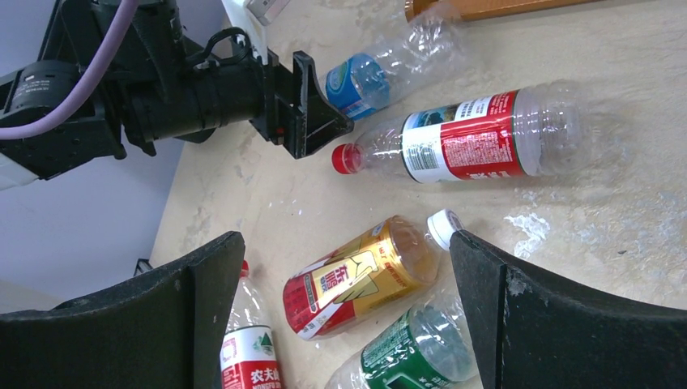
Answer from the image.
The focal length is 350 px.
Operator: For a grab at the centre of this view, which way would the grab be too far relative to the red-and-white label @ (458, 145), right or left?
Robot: Left
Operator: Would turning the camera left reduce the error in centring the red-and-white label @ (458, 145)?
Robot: No
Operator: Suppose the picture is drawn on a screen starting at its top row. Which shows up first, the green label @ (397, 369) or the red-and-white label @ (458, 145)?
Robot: The red-and-white label
